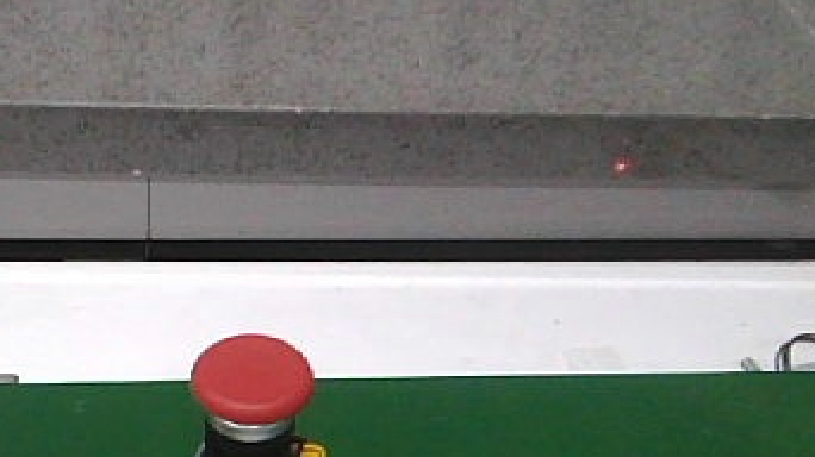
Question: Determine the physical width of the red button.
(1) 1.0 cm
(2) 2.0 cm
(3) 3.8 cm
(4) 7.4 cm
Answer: 3

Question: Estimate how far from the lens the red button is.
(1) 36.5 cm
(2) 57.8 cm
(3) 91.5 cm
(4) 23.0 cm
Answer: 1

